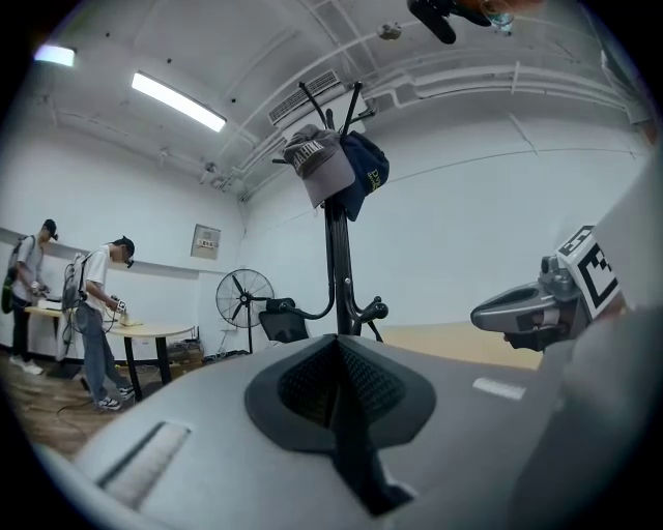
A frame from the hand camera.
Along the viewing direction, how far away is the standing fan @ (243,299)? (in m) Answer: about 1.809 m
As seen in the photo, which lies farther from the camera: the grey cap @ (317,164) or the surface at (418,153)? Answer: the surface at (418,153)
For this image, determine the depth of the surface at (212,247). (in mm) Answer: about 2209 mm
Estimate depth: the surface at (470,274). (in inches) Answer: about 39.0 in
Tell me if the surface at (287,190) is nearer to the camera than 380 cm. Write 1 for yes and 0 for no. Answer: 1
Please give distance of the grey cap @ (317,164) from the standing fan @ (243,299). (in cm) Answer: about 201.2 cm
